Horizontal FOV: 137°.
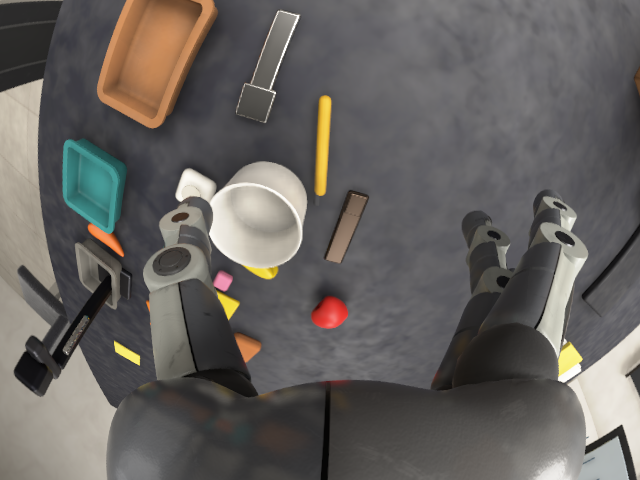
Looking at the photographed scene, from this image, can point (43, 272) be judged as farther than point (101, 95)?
Yes

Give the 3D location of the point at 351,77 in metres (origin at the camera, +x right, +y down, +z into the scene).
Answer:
(0.032, -0.165, 0.235)

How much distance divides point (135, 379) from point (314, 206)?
1127mm

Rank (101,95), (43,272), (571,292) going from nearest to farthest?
(571,292), (101,95), (43,272)

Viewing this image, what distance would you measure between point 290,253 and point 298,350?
32.2 centimetres

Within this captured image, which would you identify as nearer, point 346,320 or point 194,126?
point 194,126

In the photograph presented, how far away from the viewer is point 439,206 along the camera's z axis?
0.314m

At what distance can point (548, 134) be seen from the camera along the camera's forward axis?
0.774 feet

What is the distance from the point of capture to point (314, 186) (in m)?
0.311

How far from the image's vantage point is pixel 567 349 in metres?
0.374

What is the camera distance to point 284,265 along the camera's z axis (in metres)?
0.385

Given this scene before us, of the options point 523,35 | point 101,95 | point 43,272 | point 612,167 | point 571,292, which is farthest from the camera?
point 43,272

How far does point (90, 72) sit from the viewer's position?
8.48 inches

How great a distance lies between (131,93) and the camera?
0.238 metres

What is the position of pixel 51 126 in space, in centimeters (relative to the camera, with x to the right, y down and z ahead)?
(-44.9, -19.0, 25.3)

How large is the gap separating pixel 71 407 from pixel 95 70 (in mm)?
4459

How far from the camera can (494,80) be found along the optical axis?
0.704ft

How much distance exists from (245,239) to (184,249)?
221mm

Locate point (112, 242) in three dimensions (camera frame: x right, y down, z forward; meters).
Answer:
(-0.358, 0.004, 0.364)

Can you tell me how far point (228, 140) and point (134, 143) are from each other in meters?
0.144

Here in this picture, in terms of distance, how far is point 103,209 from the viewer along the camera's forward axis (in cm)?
33.8

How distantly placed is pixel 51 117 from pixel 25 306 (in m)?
4.927

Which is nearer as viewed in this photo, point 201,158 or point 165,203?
point 201,158
